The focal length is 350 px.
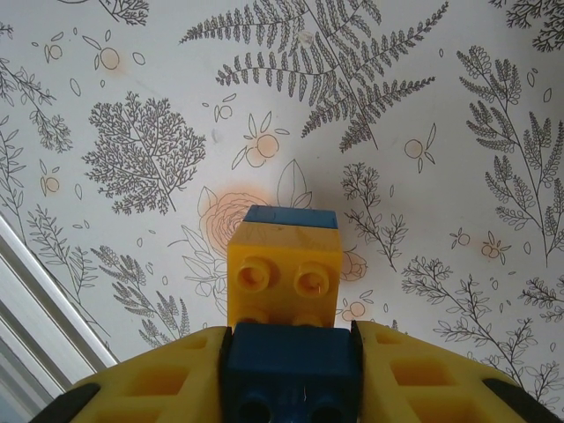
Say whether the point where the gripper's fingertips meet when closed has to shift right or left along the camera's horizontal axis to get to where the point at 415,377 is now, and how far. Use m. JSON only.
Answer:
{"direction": "right", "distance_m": 0.027}

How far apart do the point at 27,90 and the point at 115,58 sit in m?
0.048

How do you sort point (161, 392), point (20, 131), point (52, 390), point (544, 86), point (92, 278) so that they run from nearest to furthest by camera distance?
point (161, 392) → point (544, 86) → point (20, 131) → point (92, 278) → point (52, 390)

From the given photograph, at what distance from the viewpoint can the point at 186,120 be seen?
16.1cm

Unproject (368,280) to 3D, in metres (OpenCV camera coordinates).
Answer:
(0.044, 0.036, 0.178)

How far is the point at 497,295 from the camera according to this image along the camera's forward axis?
0.175 metres

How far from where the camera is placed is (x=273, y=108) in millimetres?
156

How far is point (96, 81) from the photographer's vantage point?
0.159 metres

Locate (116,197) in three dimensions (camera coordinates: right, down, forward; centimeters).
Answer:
(-8.6, -0.7, 17.6)

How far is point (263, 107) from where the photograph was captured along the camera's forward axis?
156 millimetres

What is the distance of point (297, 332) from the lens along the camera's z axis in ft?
0.289

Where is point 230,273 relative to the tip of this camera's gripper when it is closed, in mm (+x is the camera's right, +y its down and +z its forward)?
(-16, -18, 4)

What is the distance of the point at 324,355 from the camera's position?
0.267 ft

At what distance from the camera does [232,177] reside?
16.8 cm

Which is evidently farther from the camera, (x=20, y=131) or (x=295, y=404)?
(x=20, y=131)

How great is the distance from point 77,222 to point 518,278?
0.756ft

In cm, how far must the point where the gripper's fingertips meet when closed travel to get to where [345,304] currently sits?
9.6

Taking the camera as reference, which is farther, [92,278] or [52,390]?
[52,390]

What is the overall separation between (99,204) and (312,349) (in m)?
0.145

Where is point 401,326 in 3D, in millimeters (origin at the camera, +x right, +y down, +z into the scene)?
(63, 62, 185)

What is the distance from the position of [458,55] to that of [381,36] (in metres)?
0.033

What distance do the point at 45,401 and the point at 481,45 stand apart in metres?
0.319

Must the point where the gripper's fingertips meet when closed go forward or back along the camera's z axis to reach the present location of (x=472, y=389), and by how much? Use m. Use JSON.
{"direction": "back", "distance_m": 0.033}

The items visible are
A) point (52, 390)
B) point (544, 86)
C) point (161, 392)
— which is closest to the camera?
point (161, 392)

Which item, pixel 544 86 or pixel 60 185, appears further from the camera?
pixel 60 185

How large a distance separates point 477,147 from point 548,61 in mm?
42

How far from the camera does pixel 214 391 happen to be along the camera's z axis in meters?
0.074
